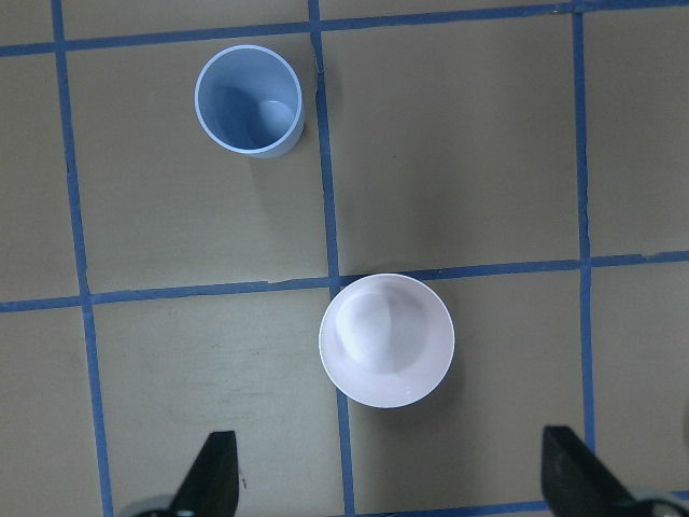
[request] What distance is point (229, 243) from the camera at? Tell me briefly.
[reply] About 47.9 cm.
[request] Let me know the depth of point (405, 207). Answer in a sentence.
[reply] Its depth is about 47.6 cm.
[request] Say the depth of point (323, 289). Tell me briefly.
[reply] Depth: 48.2 cm.
